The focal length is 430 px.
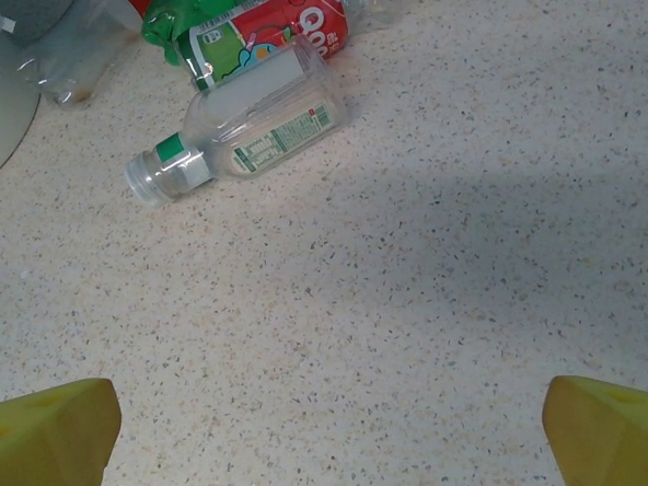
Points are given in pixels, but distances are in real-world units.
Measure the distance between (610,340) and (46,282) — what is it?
397 millimetres

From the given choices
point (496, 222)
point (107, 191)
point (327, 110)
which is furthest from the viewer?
point (107, 191)

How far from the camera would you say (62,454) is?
7.5 centimetres

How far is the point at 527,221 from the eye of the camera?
0.261m

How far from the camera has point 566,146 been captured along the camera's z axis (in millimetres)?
273

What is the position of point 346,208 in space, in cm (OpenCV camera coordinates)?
(1.6, -2.4, 29.8)

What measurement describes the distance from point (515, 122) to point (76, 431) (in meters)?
0.298

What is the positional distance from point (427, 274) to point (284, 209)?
11.2 cm

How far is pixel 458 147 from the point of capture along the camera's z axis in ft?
0.961

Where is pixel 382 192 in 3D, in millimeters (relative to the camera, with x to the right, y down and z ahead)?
(40, -35, 296)

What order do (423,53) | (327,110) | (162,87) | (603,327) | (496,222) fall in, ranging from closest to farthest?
(603,327)
(496,222)
(327,110)
(423,53)
(162,87)

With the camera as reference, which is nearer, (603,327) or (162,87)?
(603,327)

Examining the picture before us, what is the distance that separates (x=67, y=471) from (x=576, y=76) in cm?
34.3

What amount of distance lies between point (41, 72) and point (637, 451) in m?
0.467

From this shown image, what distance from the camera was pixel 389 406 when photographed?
24.2cm

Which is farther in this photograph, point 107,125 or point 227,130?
point 107,125

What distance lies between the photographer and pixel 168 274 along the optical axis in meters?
0.317

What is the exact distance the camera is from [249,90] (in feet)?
0.960

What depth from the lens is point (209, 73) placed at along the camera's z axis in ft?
1.023

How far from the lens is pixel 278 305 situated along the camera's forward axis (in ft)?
0.931

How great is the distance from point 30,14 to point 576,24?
59.6cm

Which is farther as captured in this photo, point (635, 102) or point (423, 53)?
point (423, 53)

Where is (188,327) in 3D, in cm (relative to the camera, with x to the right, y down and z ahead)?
(-9.3, 5.9, 29.5)
